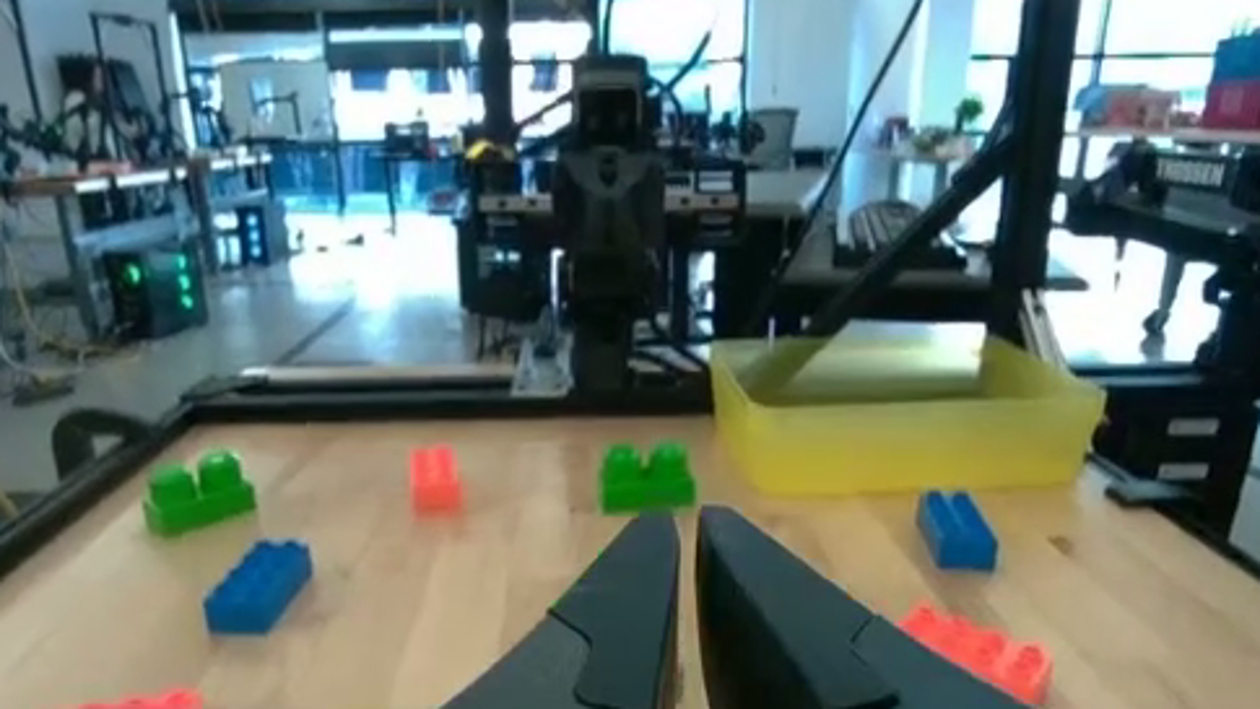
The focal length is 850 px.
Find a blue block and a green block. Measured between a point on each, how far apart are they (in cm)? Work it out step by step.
Blue block: pixel (248, 601), depth ≈ 43.0 cm
Green block: pixel (640, 484), depth ≈ 56.3 cm
Difference in the image plane ≈ 21.2 cm
Depth difference = 56.3 − 43.0 = 13.3 cm
Straight-line distance = √(difference in the image plane² + depth difference²) = √(21.2² + 13.3²) = 25.0 cm
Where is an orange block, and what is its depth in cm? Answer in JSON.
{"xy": [1004, 660], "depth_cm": 37.2}
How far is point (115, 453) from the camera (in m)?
0.628
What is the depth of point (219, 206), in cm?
474.1
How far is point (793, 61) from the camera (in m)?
4.394
